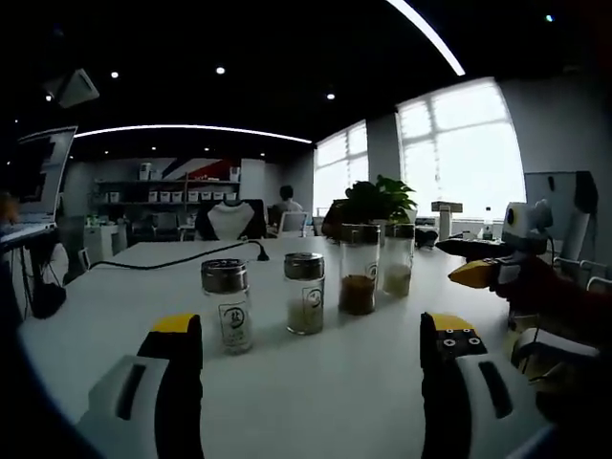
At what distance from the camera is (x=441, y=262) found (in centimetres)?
53.9

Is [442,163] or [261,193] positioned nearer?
[442,163]

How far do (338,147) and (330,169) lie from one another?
0.490 m

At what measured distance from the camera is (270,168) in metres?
5.408

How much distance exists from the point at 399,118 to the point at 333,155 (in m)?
1.688

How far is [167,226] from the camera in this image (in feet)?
11.464

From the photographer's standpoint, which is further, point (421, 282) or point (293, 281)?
point (421, 282)

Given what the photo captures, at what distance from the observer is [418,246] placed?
0.854 metres

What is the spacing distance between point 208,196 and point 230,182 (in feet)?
2.193

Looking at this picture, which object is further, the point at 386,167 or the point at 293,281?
the point at 386,167

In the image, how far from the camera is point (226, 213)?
1196mm

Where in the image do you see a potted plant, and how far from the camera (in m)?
(378, 202), 0.962 m

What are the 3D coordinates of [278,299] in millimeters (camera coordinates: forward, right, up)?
(304, -54, -114)

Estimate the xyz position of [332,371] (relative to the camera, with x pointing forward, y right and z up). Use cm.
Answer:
(14.0, 1.7, -12.3)

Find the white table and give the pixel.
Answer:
(115, 316)

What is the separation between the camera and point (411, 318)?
22.5 cm

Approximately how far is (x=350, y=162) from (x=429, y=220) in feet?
7.122

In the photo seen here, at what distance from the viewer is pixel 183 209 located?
13.360 feet

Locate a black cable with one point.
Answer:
(182, 259)

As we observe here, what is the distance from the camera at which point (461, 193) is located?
6.043 feet
